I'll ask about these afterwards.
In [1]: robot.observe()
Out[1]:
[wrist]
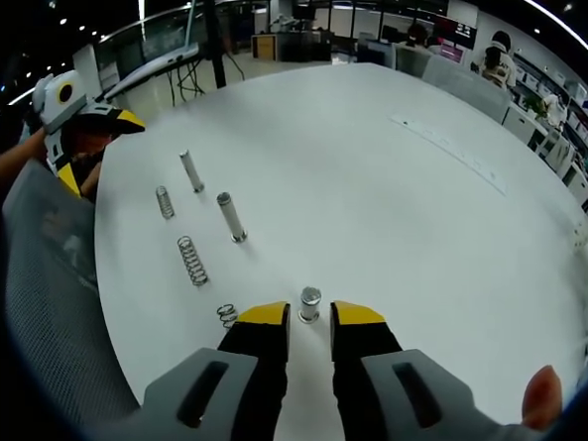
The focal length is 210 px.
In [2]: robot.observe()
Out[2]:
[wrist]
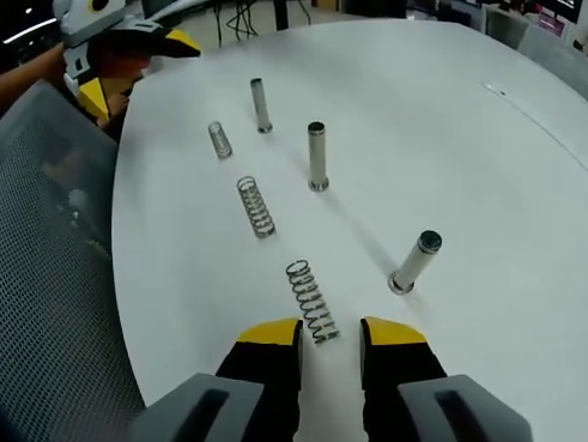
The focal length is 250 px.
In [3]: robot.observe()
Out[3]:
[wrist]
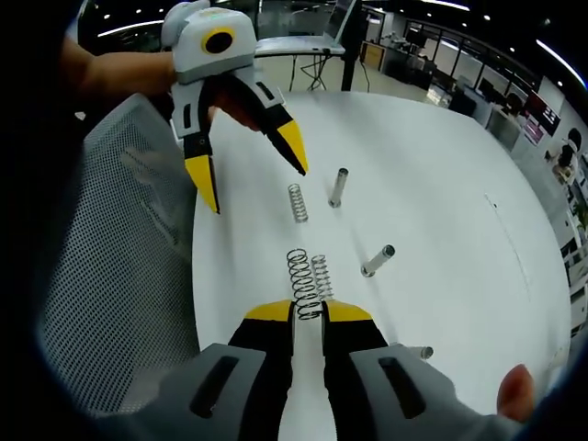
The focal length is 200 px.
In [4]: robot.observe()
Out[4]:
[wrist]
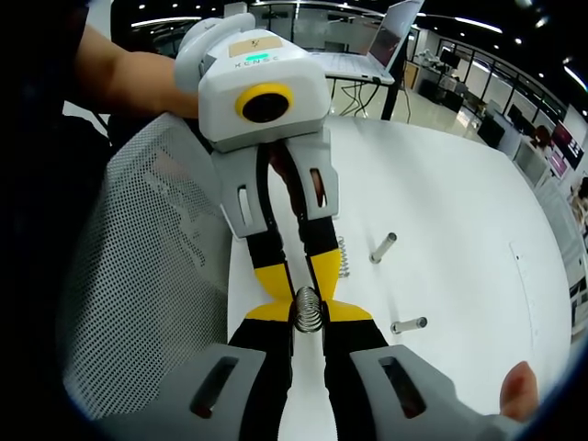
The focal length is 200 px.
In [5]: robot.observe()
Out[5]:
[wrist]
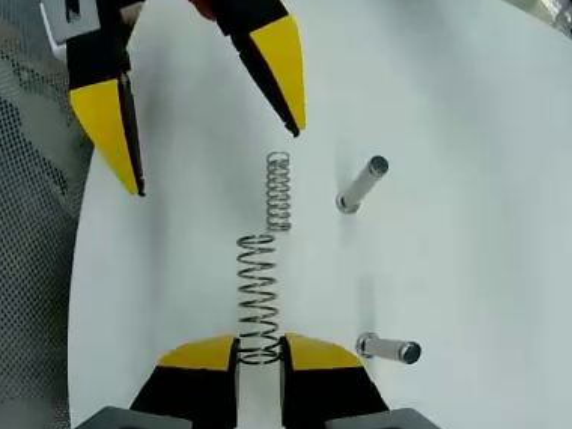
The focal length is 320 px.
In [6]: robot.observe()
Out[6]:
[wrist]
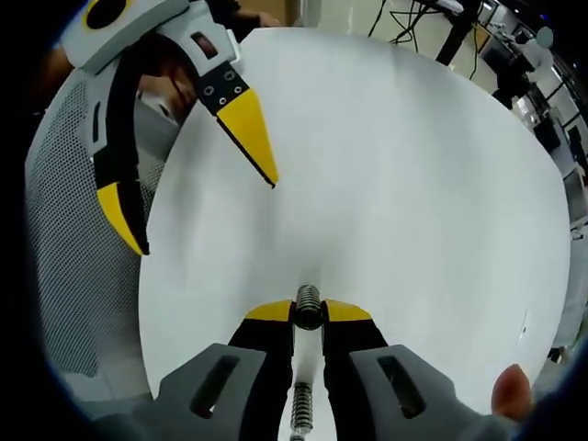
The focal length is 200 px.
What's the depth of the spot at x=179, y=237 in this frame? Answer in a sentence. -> The spot at x=179, y=237 has a depth from the camera of 15.1 centimetres.
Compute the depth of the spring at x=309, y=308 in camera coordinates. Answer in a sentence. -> The distance from the camera to the spring at x=309, y=308 is 10.2 centimetres.
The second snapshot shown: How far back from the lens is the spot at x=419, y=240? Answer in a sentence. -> Looking through the camera, the spot at x=419, y=240 is about 10.6 centimetres away.
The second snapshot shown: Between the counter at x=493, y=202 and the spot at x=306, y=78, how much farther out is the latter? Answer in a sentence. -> Along the optical axis, the spot at x=306, y=78 is offset behind the counter at x=493, y=202 by 15.3 centimetres.
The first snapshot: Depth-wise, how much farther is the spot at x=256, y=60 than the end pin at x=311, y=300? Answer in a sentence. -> The spot at x=256, y=60 is more remote from the camera than the end pin at x=311, y=300 by 381.9 centimetres.
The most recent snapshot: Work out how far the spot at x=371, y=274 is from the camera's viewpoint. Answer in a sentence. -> From where the picture was taken, the spot at x=371, y=274 is about 14.3 centimetres away.
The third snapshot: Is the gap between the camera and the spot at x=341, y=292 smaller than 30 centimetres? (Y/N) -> Y
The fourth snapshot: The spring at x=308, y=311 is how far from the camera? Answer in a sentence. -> Seen from the camera, the spring at x=308, y=311 lies at a depth of 11.1 centimetres.
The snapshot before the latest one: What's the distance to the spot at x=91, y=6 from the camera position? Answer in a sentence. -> The spot at x=91, y=6 has a depth from the camera of 8.6 centimetres.
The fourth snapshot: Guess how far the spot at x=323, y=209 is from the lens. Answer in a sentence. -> From where the picture was taken, the spot at x=323, y=209 is about 12.5 centimetres away.
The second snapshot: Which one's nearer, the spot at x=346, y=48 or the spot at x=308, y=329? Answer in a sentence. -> Of the spot at x=346, y=48 and the spot at x=308, y=329, the lower depth value goes to the spot at x=308, y=329.
